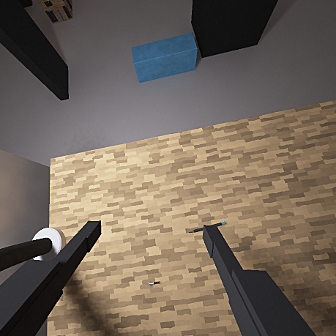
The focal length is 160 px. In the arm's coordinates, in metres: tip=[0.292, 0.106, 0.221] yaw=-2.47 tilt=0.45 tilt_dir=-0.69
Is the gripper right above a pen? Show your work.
Pen: pixel (200, 229)
Where the gripper would land: (167, 219)
Error right in the image ~ 0.086 m
Error up in the image ~ -0.021 m
Image right, in the arm's axes = (cos(yaw), sin(yaw)) = (cos(-2.47), sin(-2.47)) = (-0.783, -0.622)
Image up, in the arm's axes = (-sin(yaw), cos(yaw)) = (0.622, -0.783)
Move = error right * image right + error up * image up = 0.086 * (-0.783, -0.622) + (-0.021) * (0.622, -0.783) = (-0.080, -0.037) m
Goal = tip + move = (0.292, 0.106) + (-0.080, -0.037) = (0.212, 0.069) m
Length of the move = sqrt((-0.080)**2 + (-0.037)**2) = 0.088 m
Lined up (within 0.02 m)? 0.088 >= 0.02, so no
